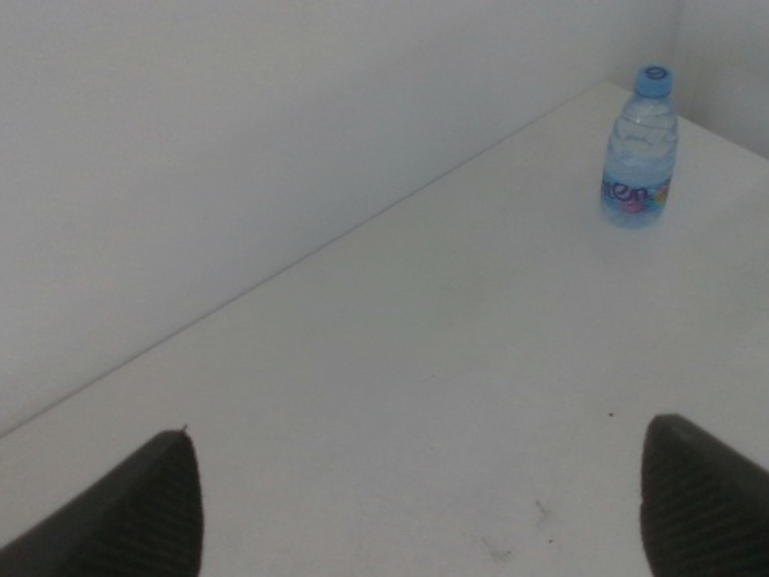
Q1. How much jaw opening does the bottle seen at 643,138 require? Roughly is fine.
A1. 6 cm

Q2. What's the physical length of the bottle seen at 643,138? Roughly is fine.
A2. 16 cm

